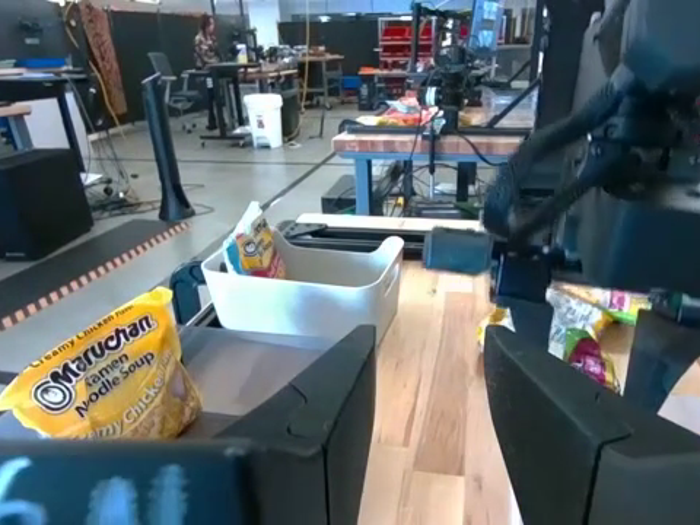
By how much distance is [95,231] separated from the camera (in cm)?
343.4

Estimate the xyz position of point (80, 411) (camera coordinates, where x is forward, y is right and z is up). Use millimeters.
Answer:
(306, -165, -93)

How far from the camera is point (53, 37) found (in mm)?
3746

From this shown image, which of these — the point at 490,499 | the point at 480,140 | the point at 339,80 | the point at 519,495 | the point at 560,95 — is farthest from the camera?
the point at 339,80

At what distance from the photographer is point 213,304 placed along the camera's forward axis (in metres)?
0.549

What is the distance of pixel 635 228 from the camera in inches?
6.37

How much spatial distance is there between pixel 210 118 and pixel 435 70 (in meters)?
5.045

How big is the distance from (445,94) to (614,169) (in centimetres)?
150.7

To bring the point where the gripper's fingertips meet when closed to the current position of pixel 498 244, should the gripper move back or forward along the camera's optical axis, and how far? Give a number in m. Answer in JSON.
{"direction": "forward", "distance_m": 0.114}

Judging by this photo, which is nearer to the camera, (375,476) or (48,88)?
(375,476)

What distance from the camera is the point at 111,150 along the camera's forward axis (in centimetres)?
471.1

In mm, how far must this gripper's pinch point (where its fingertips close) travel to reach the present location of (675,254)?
112

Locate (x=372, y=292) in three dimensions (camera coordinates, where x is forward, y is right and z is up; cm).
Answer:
(44.2, 2.2, -2.8)

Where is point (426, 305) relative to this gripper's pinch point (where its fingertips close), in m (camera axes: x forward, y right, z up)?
(0.459, 0.073, -0.032)

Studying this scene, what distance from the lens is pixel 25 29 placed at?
3.683m

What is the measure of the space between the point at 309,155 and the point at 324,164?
1.450 feet

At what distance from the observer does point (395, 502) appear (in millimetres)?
320

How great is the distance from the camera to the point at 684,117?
0.185 metres

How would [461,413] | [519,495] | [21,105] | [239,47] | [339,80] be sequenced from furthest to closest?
[339,80], [239,47], [21,105], [461,413], [519,495]

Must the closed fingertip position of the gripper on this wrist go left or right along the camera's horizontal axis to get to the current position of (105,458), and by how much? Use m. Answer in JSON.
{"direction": "left", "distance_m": 0.038}

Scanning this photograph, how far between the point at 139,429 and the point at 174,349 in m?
0.063

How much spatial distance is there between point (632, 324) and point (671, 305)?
0.307m

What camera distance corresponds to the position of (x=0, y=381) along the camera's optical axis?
75.01 inches

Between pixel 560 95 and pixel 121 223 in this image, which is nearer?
pixel 560 95

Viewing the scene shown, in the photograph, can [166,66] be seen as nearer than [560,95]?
No

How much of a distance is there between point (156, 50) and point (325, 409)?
627.5cm

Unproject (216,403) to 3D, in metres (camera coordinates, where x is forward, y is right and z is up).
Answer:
(0.424, -0.116, -0.123)
